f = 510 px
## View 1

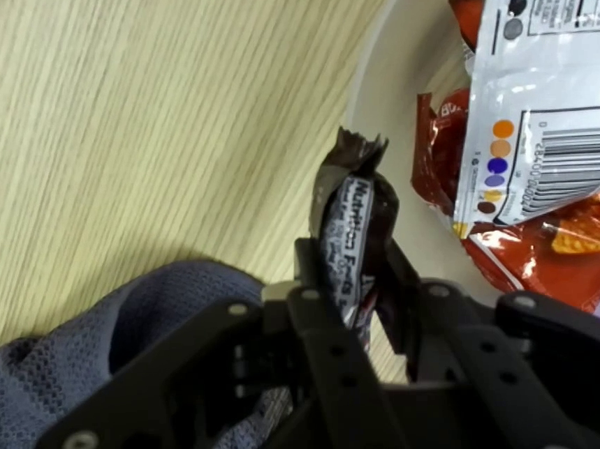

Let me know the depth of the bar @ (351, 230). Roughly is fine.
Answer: 15 centimeters
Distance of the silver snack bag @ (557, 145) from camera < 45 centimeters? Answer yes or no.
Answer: yes
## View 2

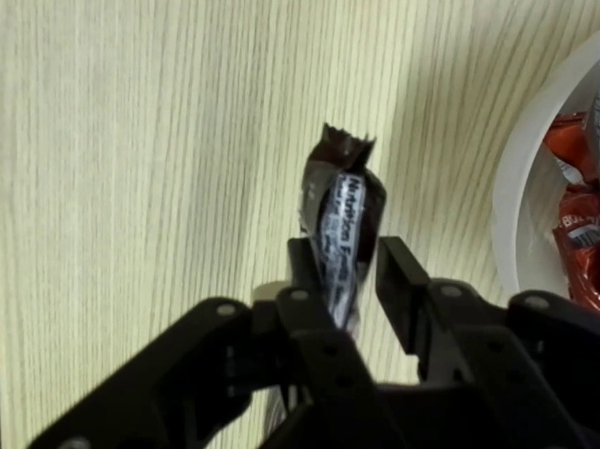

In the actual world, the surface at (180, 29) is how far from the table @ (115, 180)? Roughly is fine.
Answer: 9 centimeters
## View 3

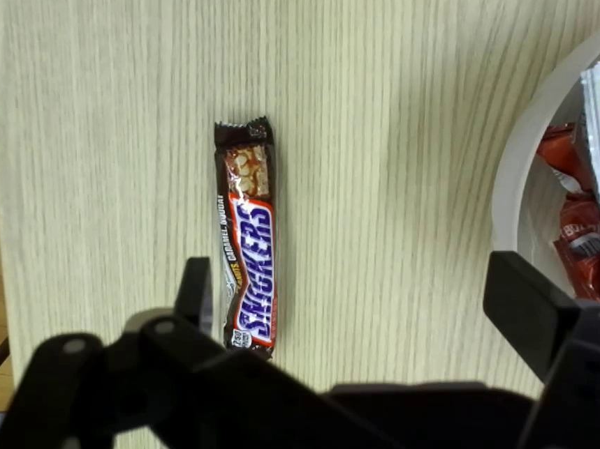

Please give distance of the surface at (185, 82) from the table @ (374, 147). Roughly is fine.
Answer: 11 centimeters
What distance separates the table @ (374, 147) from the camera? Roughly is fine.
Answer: 29 centimeters
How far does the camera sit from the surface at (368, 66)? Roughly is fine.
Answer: 28 centimeters
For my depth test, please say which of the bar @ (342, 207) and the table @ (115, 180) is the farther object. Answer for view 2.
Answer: the table
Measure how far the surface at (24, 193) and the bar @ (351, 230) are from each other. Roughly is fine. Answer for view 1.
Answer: 22 centimeters
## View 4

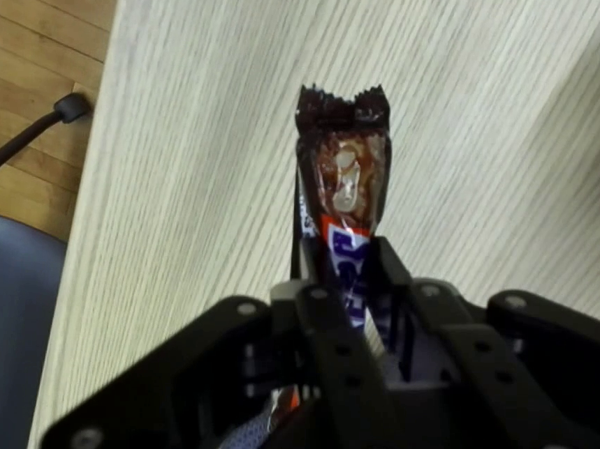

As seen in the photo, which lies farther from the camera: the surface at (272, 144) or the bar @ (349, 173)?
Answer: the surface at (272, 144)
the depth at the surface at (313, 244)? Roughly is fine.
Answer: 16 centimeters
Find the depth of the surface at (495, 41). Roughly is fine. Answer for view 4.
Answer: 27 centimeters
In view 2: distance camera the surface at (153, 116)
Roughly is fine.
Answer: 29 centimeters
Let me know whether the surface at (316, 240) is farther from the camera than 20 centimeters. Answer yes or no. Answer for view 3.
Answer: yes
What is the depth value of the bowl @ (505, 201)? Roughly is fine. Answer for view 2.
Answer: 23 centimeters
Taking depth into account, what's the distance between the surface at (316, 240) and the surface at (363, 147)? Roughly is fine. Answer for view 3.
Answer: 6 centimeters
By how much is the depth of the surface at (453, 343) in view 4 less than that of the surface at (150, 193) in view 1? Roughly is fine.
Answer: 18 centimeters
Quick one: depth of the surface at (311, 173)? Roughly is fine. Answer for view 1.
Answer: 28 centimeters
